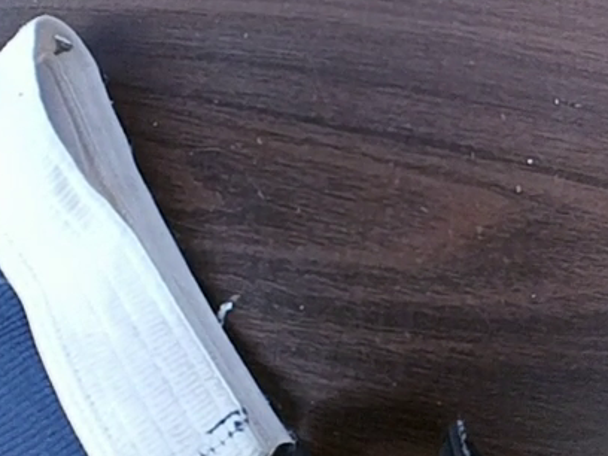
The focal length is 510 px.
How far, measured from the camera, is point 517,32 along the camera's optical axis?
0.109 m

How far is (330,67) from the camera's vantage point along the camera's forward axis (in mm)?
118

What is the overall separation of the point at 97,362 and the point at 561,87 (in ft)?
0.398

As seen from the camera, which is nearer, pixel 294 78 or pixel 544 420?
pixel 544 420

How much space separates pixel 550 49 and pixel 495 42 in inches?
0.55

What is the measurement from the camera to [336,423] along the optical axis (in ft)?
0.338

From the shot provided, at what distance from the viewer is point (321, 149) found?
11.4 cm

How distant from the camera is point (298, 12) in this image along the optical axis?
123 millimetres

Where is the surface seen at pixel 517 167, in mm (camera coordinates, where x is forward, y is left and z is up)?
(104, -47, 13)

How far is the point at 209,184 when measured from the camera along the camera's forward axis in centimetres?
11.9

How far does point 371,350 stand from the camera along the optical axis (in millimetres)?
104

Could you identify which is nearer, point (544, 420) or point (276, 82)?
point (544, 420)

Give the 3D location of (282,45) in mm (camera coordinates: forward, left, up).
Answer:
(122, 6, 46)

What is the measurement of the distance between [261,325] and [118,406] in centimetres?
3.6

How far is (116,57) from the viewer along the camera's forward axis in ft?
0.437

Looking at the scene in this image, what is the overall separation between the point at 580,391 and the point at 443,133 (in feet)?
0.213

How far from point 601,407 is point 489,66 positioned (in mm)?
82

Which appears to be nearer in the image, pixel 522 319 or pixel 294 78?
pixel 522 319

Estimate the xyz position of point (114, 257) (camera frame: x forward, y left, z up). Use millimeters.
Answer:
(102, 40, -6)

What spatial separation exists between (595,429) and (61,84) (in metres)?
0.146

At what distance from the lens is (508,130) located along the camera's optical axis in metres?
0.106
